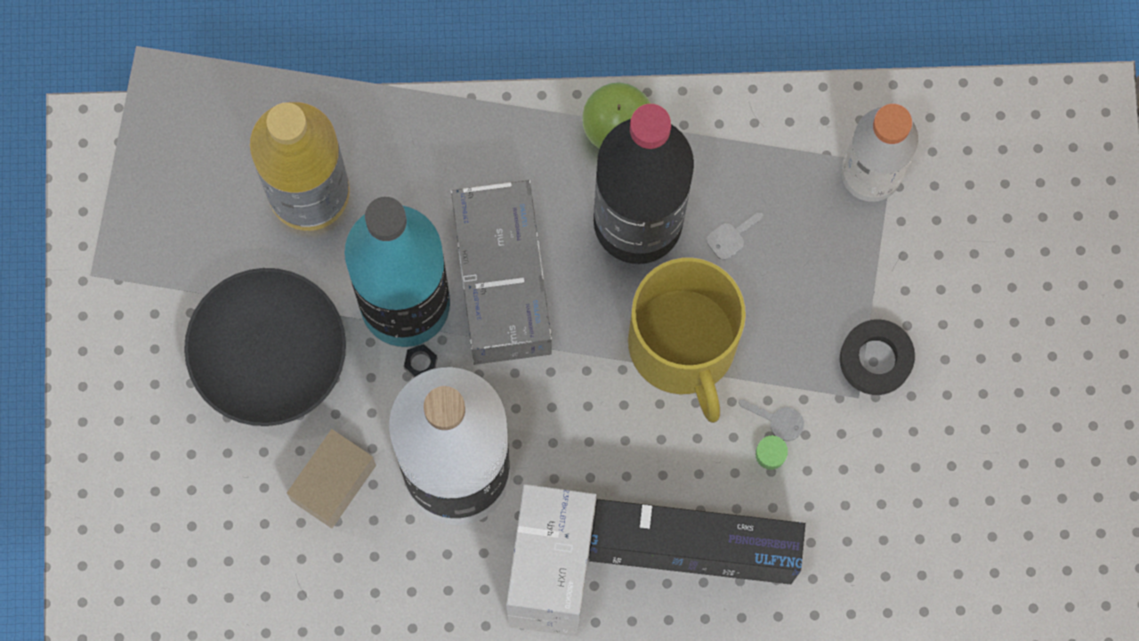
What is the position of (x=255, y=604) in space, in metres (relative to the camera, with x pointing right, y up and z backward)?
(-0.258, -0.233, -2.349)

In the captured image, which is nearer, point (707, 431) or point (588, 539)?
point (588, 539)

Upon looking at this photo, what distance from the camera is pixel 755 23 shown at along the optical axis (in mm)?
3287

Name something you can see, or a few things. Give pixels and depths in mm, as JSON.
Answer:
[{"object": "mug", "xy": [687, 328], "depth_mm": 2394}]

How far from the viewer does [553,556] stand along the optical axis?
2187mm

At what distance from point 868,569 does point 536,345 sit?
0.331m

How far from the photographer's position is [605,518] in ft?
7.444

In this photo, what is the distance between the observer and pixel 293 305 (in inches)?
94.13

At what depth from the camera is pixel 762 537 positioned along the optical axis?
2267 millimetres

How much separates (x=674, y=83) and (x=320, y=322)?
0.366 metres

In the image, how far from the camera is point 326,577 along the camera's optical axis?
7.722ft

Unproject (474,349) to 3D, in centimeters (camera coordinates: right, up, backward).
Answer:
(-7.7, -2.4, -232.6)

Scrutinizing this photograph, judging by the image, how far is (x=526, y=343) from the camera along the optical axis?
233.0 cm

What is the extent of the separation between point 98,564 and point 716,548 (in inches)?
20.19

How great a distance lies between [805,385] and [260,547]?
0.473 m

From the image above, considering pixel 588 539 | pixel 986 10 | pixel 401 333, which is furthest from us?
pixel 986 10

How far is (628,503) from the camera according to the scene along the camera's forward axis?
2272 mm

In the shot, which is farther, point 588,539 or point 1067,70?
point 1067,70
